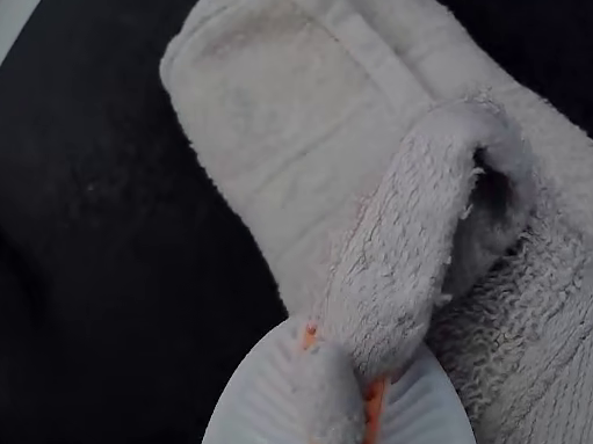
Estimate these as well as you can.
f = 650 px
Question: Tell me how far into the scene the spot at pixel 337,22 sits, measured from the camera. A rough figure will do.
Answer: 0.17 m

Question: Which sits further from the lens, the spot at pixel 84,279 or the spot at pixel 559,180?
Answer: the spot at pixel 84,279

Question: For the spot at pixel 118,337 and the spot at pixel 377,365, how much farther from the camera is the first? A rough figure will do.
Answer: 0.15 m

